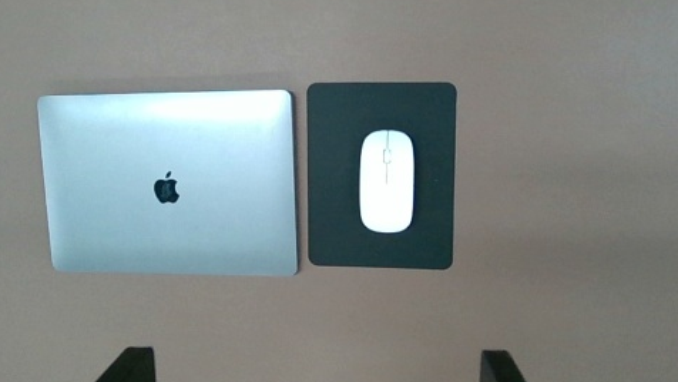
Query: Which sideways nudge to the white mouse near x=386, y=153 is the risky one with the silver laptop near x=165, y=181 nearby, left or right from the camera's view? Return JSON.
Result: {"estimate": "left"}
Query: If the white mouse near x=386, y=153 got shoved away from the silver laptop near x=165, y=181, would it move to the right from the camera's view? Return JSON.
Result: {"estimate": "yes"}
Query: If the silver laptop near x=165, y=181 were laid flat and centered on top of the white mouse near x=386, y=153, would it overhang the edges? Return JSON.
Result: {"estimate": "yes"}
